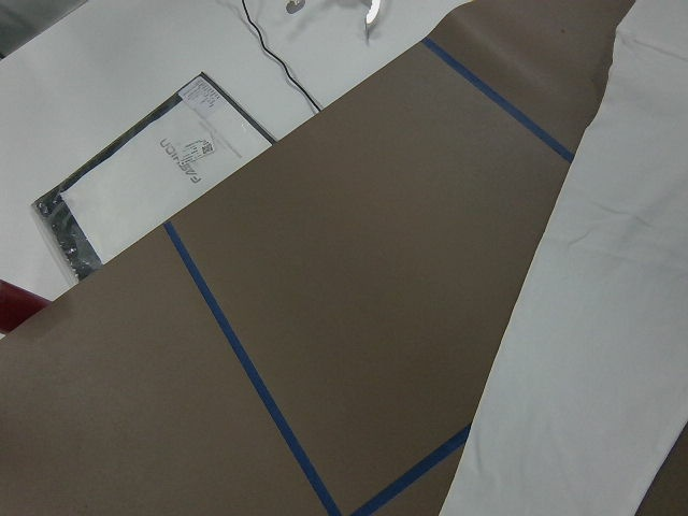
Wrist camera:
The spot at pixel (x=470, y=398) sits 46 cm from the camera.
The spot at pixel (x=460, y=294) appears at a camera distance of 50 cm.
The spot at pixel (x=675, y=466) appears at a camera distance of 40 cm.
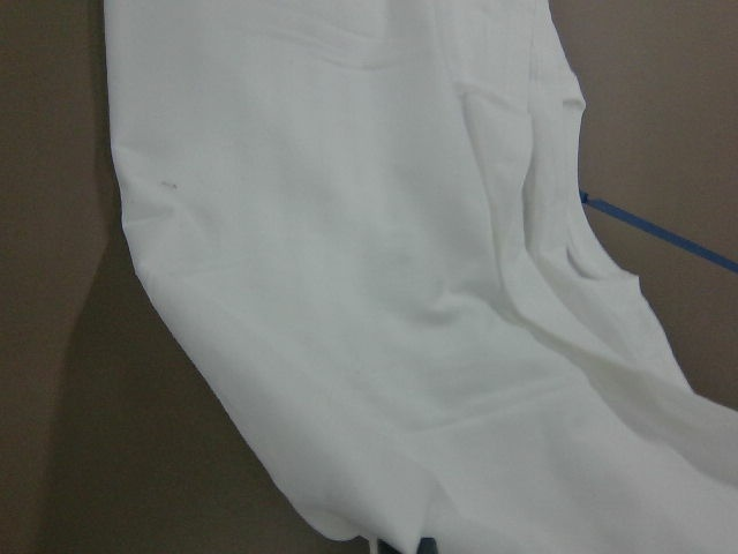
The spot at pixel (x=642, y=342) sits 41 cm from the camera.
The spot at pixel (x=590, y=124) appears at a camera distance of 45 cm.
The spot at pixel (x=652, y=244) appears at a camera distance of 46 cm.
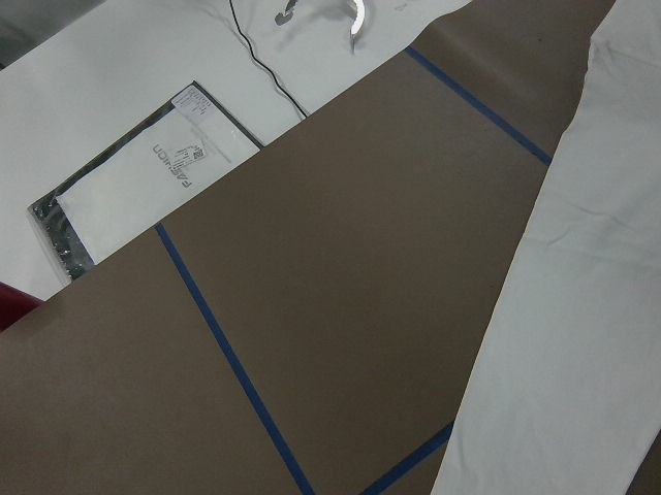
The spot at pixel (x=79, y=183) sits 81 cm from the camera.
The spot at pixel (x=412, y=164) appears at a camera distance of 56 cm.
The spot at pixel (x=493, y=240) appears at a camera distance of 50 cm.
